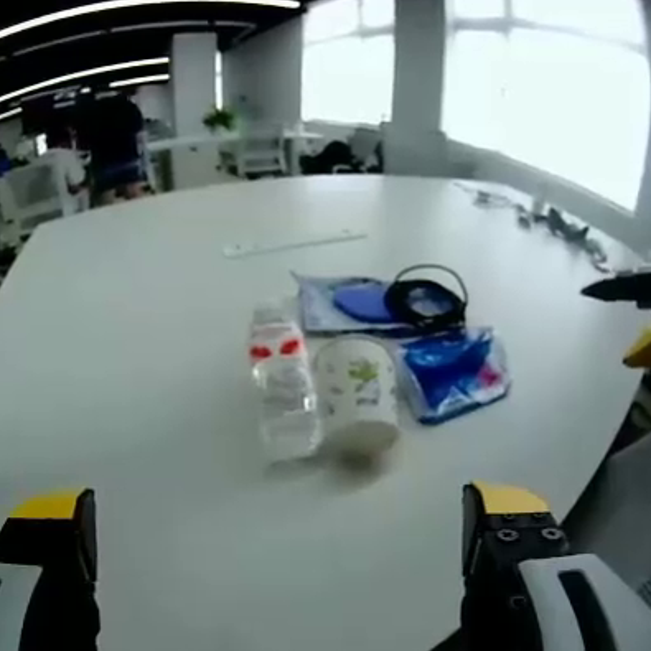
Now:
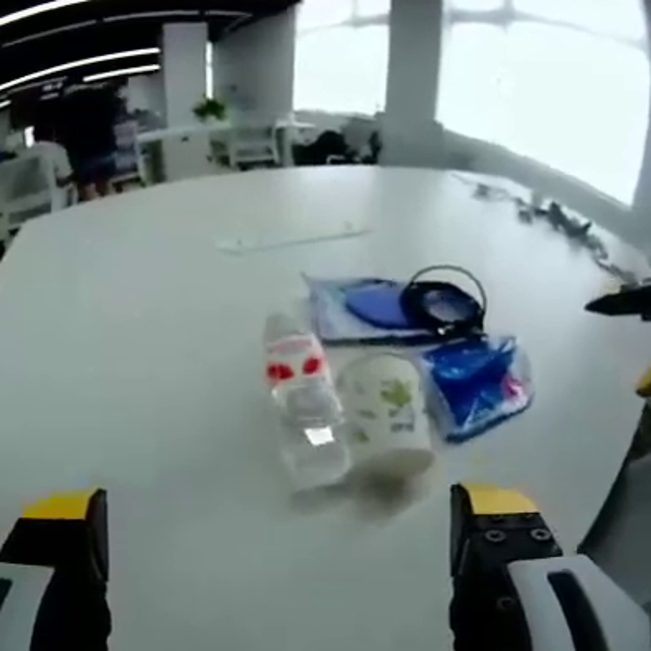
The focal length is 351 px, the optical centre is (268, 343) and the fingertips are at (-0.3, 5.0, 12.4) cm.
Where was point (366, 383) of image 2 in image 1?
[336, 363]
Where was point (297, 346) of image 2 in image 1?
[277, 332]
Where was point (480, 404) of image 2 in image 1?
[455, 391]
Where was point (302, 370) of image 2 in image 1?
[279, 351]
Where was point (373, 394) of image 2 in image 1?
[342, 373]
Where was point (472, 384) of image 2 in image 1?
[448, 372]
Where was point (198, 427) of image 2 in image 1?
[187, 408]
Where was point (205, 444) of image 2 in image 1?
[192, 422]
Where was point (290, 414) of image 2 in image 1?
[269, 394]
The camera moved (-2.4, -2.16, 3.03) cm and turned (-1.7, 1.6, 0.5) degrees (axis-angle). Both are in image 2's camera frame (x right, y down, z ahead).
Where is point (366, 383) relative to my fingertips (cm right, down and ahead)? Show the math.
Same point in image 1: (336, 363)
Lens distortion: small
Corrected for the turn = (336, 363) rotated by (1.7, -1.6, -0.5) degrees = (326, 352)
Disparity in x = 326 − 366 = -40 px
Pixels from centre = 326 − 268 = 58 px
Depth = (focal length × move right − pixels from centre × move ahead) / disparity = (351 × (-2.4) − 58 × 3.03) / (-40) = (-842.4 − 175.74) / (-40) = -1018.14 / (-40) = 25.5 cm
Right of the camera ≈ 7.4 cm
Down from the camera ≈ 3.0 cm
From the fingertips = (right, down, depth) − fingertips = (7.4, 3.0, 25.5) − (-0.3, 5.0, 12.4) = (7.7, -2.0, 13.1) cm
Between the fingers? no
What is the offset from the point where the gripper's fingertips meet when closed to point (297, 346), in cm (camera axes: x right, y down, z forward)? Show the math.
Same point in image 1: (277, 332)
Lens distortion: small
Corrected for the turn = (277, 332) rotated by (1.7, -1.6, -0.5) degrees = (267, 322)
Disparity in x = 267 − 297 = -30 px
Pixels from centre = 267 − 268 = -1 px
Depth = (focal length × move right − pixels from centre × move ahead) / disparity = (351 × (-2.4) − (-1) × 3.03) / (-30) = (-842.4 − (-3.03)) / (-30) = -839.37 / (-30) = 28.0 cm
Right of the camera = (x − centre x) × depth / focal length = (297 − 268) × 28.0 / 351 = 2.3 cm
Down from the camera = (y − centre y) × depth / focal length = (346 − 343) × 28.0 / 351 = 0.2 cm
From the fingertips = (right, down, depth) − fingertips = (2.3, 0.2, 28.0) − (-0.3, 5.0, 12.4) = (2.6, -4.8, 15.6) cm
Between the fingers? no
